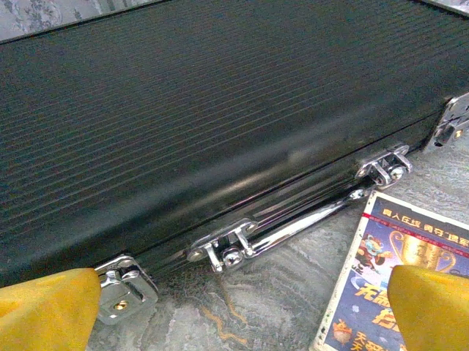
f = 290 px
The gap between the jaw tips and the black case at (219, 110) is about 80 mm.
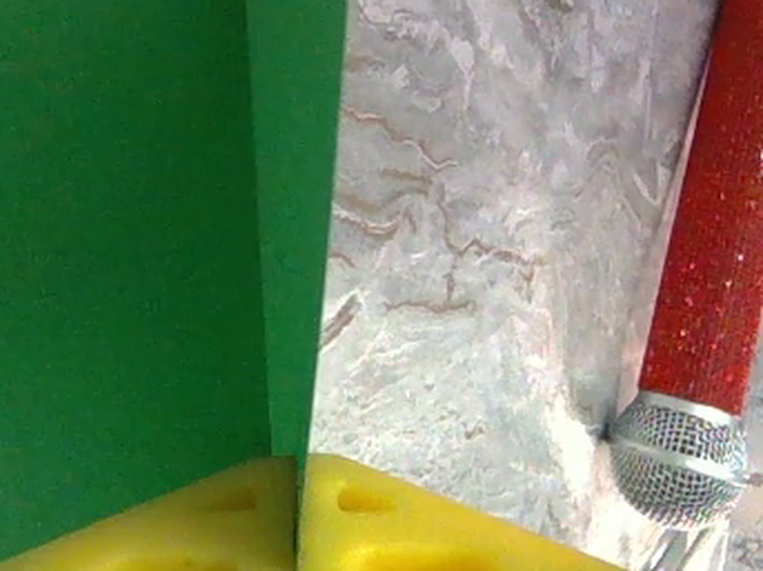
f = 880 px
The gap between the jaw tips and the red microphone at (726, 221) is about 306 mm.
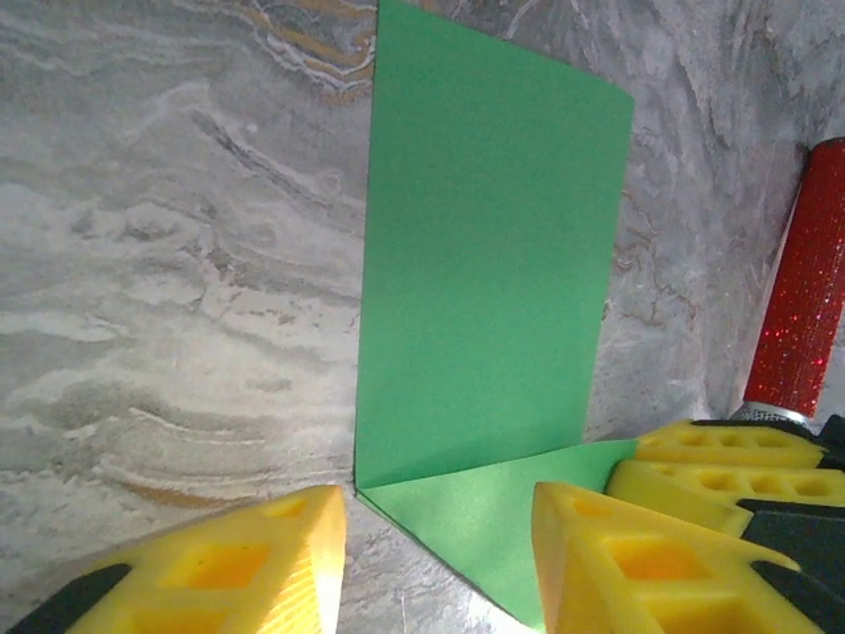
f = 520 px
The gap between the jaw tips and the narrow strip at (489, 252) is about 65 mm.
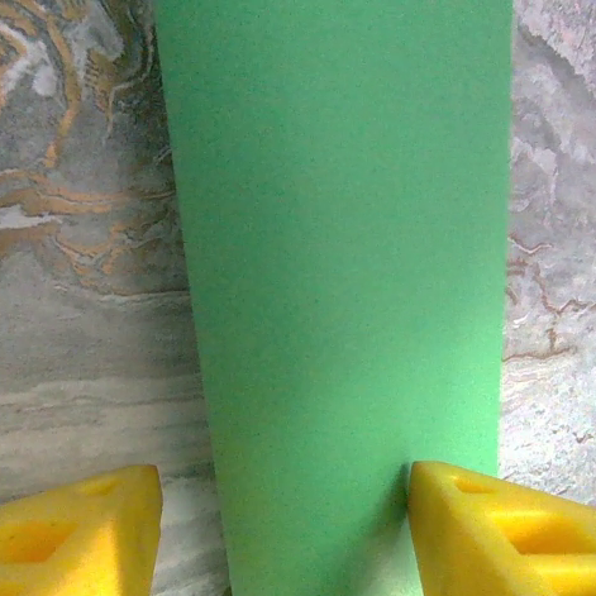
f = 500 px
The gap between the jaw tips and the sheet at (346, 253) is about 46 mm.
